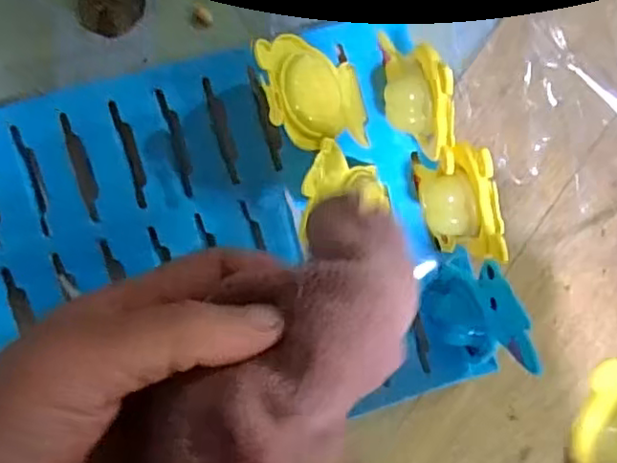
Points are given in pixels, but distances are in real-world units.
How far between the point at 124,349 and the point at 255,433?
1.58 inches

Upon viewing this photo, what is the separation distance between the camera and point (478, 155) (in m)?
0.312

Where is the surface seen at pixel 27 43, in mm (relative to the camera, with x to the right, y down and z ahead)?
(-159, -106, 376)

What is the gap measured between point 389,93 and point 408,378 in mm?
168

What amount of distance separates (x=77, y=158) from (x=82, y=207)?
27mm

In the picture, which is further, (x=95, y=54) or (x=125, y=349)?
(x=95, y=54)

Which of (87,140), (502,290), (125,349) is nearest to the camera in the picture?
(125,349)

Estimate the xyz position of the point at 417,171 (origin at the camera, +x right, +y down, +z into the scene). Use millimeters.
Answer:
(64, -35, 383)

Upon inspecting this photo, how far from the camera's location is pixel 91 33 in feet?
1.251

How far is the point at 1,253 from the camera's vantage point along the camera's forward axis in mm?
357

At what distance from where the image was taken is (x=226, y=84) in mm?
368

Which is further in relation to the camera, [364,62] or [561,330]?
[561,330]

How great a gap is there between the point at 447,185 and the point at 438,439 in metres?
0.175

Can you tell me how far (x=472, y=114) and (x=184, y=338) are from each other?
0.291 metres

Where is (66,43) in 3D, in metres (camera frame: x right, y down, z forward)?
(-0.138, -0.107, 0.379)

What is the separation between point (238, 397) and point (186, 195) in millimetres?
214

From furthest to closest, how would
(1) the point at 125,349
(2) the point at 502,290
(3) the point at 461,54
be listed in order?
(3) the point at 461,54
(2) the point at 502,290
(1) the point at 125,349

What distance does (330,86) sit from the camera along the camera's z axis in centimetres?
35.6

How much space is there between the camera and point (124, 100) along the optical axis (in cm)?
36.3

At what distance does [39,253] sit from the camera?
35.9 centimetres

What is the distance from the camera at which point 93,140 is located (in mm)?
362

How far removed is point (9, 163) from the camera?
357 millimetres
